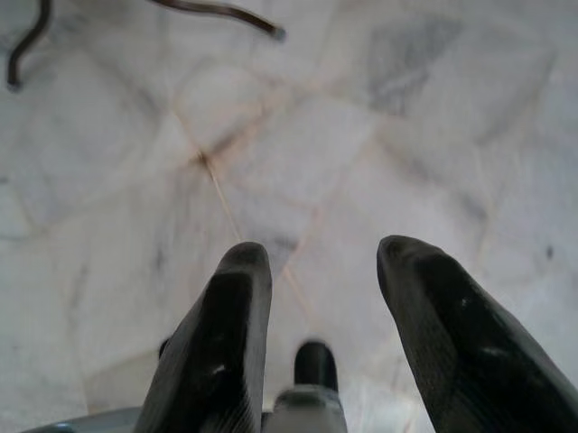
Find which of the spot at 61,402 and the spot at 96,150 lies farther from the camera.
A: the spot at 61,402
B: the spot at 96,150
B

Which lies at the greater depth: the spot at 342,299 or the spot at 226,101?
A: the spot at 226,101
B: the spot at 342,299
A

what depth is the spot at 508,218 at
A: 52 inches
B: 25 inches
B

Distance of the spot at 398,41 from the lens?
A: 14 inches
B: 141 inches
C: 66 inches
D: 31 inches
D

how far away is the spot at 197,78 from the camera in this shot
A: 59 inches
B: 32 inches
B

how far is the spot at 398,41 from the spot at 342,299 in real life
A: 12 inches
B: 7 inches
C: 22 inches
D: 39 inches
C

